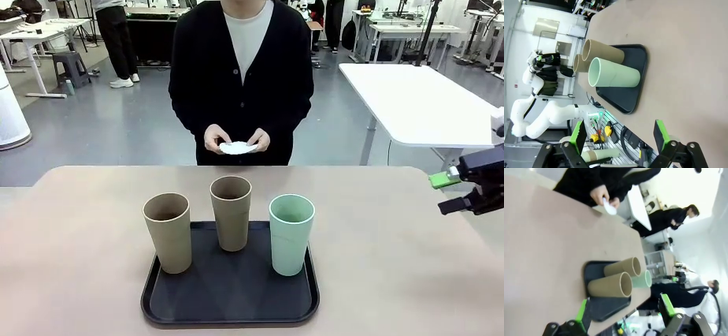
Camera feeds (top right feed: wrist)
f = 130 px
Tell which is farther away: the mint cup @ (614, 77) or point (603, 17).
point (603, 17)
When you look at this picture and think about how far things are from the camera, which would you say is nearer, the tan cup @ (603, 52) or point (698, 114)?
point (698, 114)
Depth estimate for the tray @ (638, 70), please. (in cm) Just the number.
44.1
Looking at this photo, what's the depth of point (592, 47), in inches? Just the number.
16.8
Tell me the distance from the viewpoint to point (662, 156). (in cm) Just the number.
8.0
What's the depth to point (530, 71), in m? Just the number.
0.785
